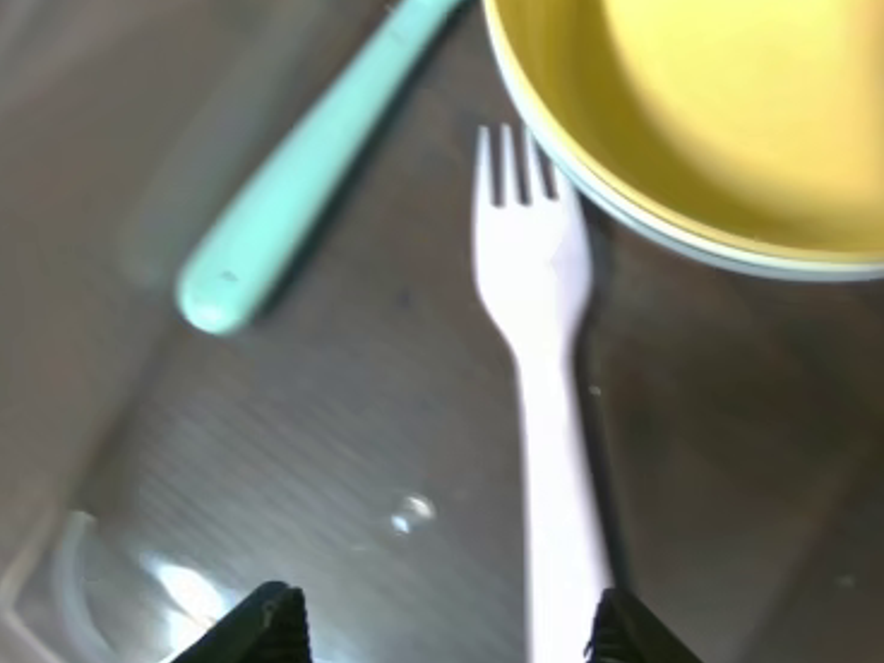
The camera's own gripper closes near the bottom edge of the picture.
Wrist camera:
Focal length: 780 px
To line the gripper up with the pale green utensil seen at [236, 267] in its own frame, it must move 13 millimeters up.
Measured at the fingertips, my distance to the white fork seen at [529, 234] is 108 millimeters.
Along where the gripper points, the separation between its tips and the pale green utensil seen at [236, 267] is 112 millimeters.
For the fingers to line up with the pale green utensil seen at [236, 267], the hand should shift 51 millimeters to the left.
